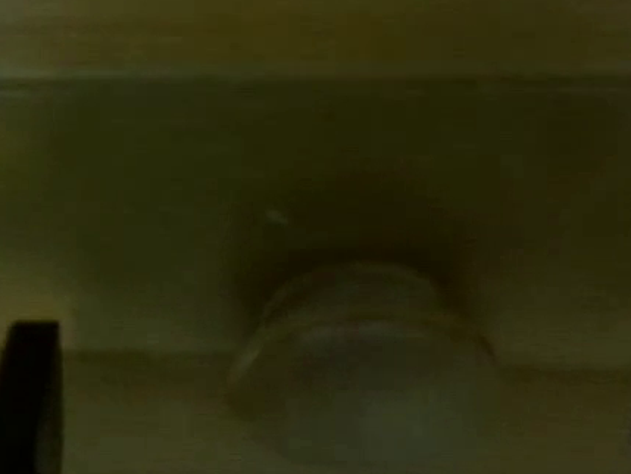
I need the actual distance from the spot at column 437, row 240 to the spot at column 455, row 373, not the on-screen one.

21 millimetres

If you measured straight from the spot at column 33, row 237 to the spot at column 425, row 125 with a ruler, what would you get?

62 millimetres

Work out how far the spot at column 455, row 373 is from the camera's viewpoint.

172 millimetres

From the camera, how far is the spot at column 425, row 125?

156 millimetres

